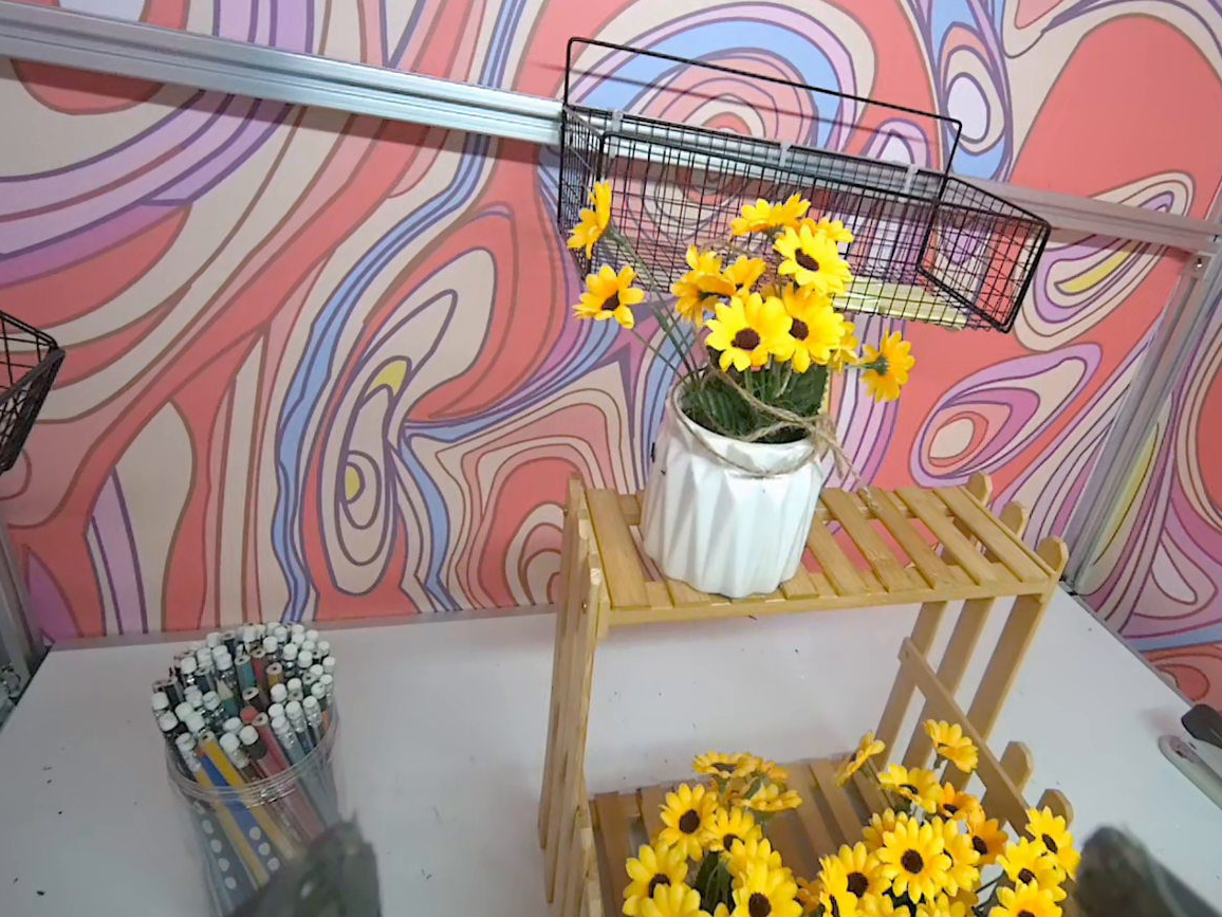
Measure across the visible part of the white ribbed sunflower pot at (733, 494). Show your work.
True size ≈ 8.4 cm
Edges: (648, 482), (810, 527)
Size in pixels = √((810 − 648)² + (527 − 482)²) = 168 px
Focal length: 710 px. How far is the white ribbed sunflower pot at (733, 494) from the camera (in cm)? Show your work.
Depth = focal length × true size / size in pixels = 710 × 8.4 / 168 = 35.5 cm
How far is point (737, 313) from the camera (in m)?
0.303
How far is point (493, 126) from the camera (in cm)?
54.0
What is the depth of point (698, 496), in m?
0.340
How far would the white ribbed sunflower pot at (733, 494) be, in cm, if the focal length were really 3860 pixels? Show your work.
Depth = focal length × true size / size in pixels = 3860 × 8.4 / 168 = 193.0 cm
